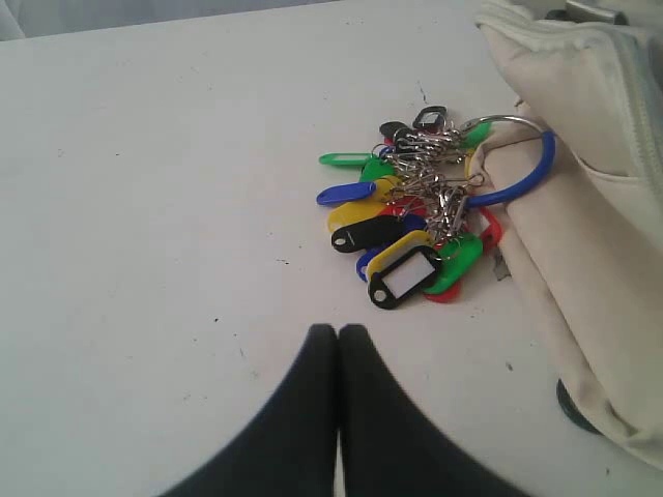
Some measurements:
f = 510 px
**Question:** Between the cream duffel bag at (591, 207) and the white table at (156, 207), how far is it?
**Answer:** 294 mm.

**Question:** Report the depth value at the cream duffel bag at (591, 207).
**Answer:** 285 mm.

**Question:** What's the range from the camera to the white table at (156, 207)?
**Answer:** 388 mm.

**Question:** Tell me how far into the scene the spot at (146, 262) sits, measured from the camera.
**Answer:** 344 mm.

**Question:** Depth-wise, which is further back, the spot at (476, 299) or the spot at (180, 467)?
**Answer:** The spot at (476, 299).

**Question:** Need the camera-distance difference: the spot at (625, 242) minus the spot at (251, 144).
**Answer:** -176 mm.

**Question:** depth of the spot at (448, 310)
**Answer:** 292 mm.

